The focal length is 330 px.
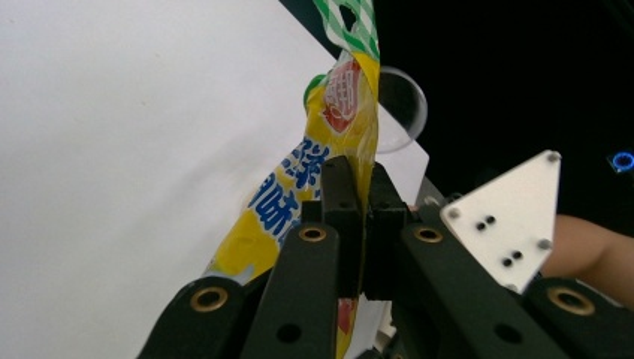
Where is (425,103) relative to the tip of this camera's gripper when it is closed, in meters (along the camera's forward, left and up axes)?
(0.162, -0.082, 0.066)

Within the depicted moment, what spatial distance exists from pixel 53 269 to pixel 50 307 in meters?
0.024

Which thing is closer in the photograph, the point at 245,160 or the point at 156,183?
the point at 156,183

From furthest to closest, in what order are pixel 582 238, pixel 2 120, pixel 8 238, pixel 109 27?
pixel 582 238, pixel 109 27, pixel 2 120, pixel 8 238

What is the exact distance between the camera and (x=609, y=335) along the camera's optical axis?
1.98 inches

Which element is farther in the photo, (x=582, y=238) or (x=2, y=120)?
(x=582, y=238)

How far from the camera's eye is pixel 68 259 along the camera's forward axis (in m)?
0.228

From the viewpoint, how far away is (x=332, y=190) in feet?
0.304

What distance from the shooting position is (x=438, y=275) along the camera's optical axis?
6.1cm

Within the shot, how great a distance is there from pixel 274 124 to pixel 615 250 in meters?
0.471

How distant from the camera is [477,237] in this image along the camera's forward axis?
0.168 m

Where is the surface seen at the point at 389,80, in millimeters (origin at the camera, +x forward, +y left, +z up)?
(271, -61, 83)

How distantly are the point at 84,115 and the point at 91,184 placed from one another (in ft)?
0.216

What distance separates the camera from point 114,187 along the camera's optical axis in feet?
0.875

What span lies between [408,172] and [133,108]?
40.6cm

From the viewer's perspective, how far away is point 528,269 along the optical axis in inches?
6.53

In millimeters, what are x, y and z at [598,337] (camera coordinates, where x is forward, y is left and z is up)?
(50, -44, -24)

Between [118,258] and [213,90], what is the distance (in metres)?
0.211

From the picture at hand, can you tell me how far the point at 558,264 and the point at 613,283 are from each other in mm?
74

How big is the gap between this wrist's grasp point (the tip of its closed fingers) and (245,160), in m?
0.264

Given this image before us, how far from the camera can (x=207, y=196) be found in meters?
0.313

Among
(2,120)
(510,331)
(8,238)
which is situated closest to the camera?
(510,331)

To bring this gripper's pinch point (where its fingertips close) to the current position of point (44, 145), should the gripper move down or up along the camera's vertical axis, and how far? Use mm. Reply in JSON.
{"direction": "up", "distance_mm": 28}

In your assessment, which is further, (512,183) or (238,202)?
(238,202)

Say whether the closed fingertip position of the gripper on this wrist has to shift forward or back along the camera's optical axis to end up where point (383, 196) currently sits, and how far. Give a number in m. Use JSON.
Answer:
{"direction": "back", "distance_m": 0.025}

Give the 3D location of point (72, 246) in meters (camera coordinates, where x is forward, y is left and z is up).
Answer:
(0.233, 0.177, -0.048)

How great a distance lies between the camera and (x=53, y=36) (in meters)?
0.294
